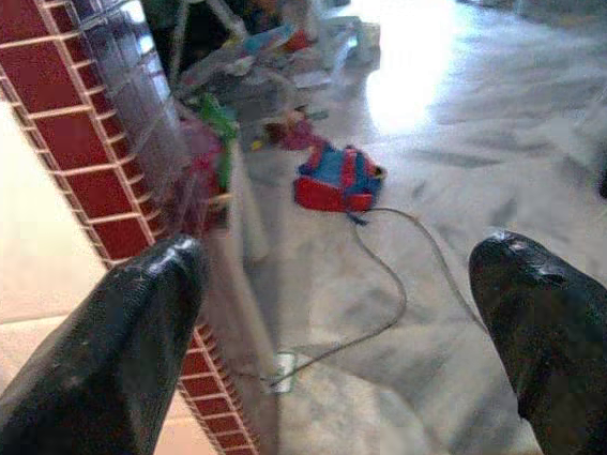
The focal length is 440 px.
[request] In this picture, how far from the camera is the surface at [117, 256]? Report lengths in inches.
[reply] about 15.8 in
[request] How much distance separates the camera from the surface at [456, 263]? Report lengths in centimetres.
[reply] about 111.7 cm
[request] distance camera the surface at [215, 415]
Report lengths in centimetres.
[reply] about 58.6 cm
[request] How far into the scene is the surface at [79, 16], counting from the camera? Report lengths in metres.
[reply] about 0.303 m
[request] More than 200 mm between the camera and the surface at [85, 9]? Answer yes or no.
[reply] yes
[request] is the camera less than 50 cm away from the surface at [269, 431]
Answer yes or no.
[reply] no
